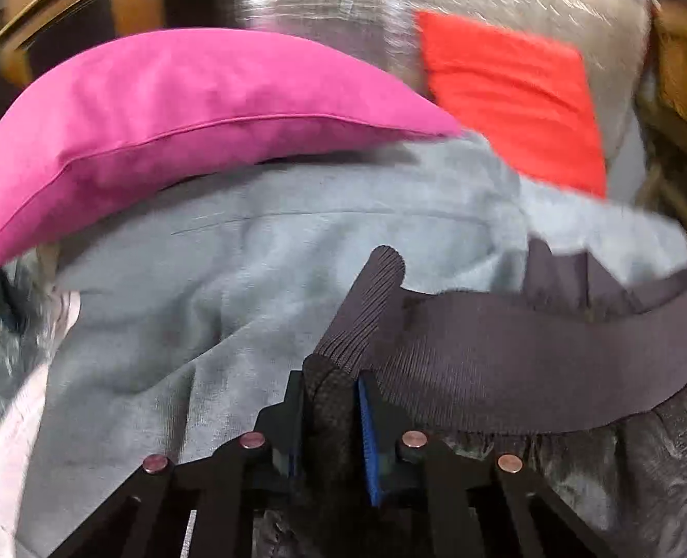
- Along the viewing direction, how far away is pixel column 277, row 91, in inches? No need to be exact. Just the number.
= 7
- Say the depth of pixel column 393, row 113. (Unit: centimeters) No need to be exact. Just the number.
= 21
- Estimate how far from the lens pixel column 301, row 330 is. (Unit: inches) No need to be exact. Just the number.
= 9
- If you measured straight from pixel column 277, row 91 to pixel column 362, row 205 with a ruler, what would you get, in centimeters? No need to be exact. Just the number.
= 12
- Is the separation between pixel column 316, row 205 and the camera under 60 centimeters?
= yep
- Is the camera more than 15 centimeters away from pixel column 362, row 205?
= yep
